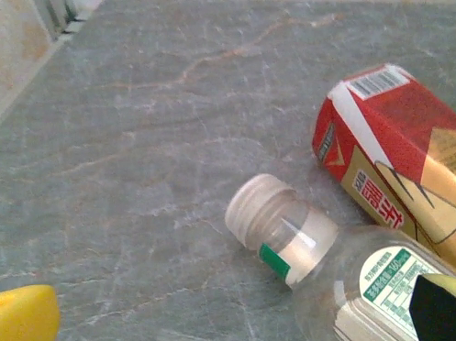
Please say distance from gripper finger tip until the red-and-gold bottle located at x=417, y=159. 5.1 inches
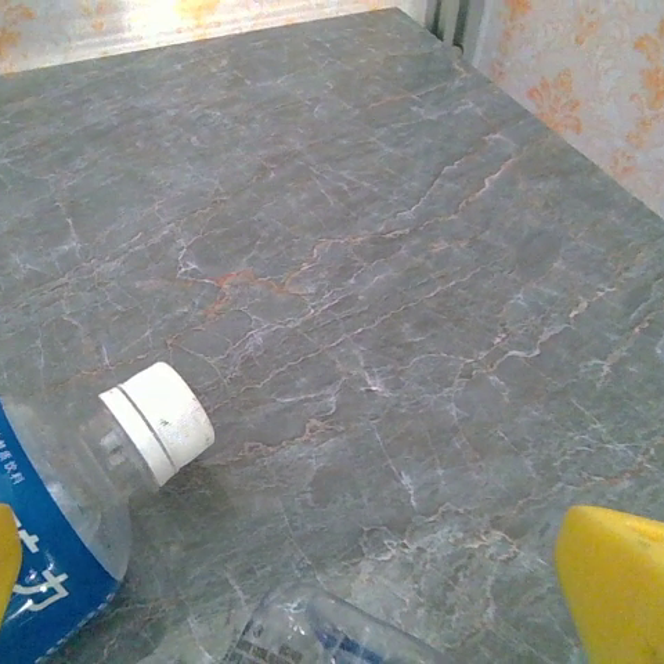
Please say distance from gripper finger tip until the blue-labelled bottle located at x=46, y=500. 2.3 inches
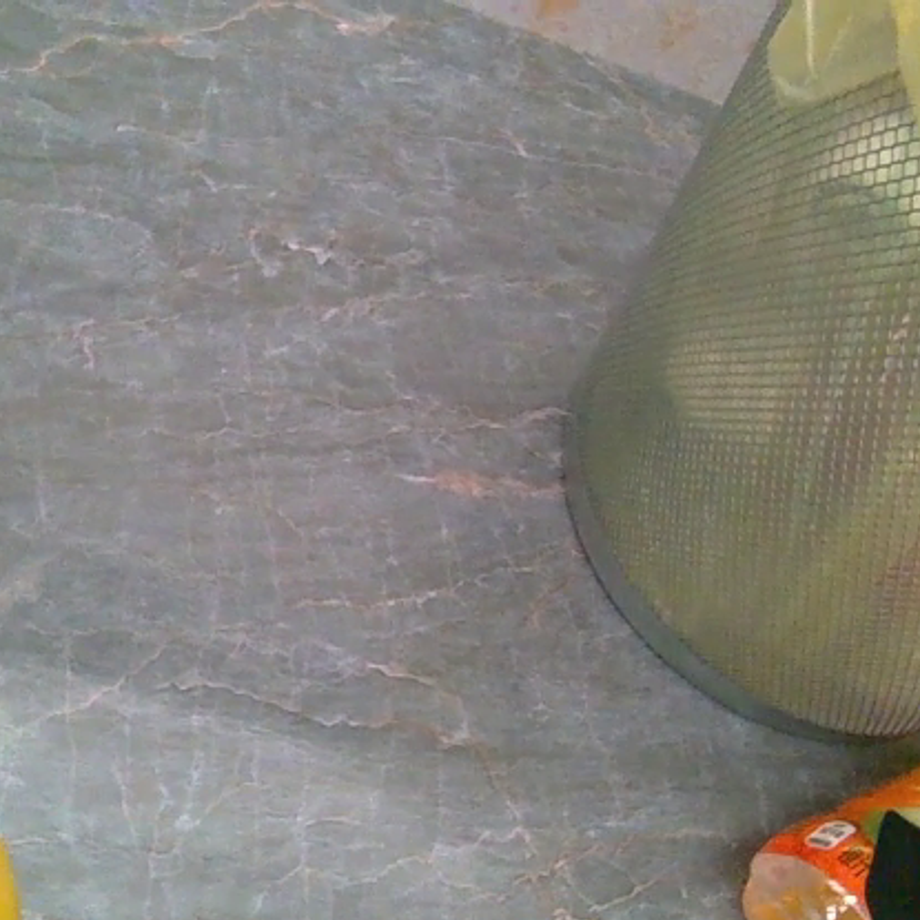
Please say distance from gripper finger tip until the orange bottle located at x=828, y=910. 8.5 inches
